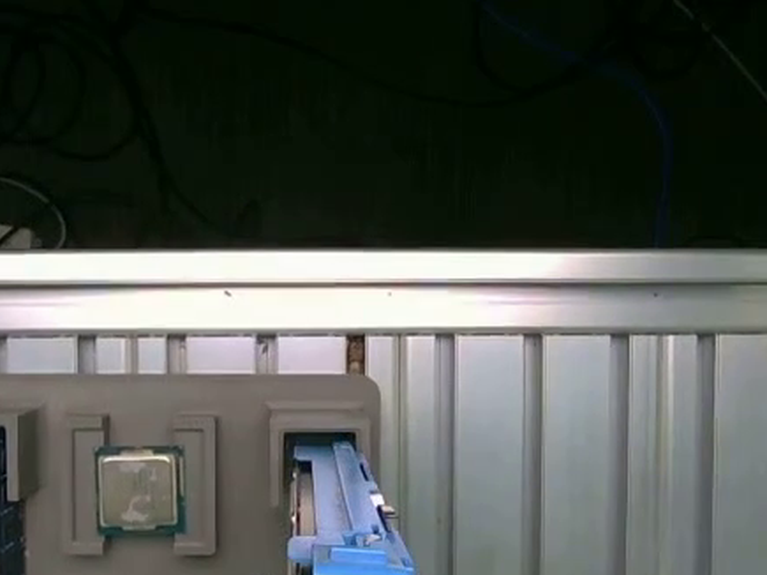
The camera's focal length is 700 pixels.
Query: Hey, how wide's the processor chip?
Result: 36 mm
Query: Please tell me the depth of the processor chip as seen from the camera.
Result: 291 mm
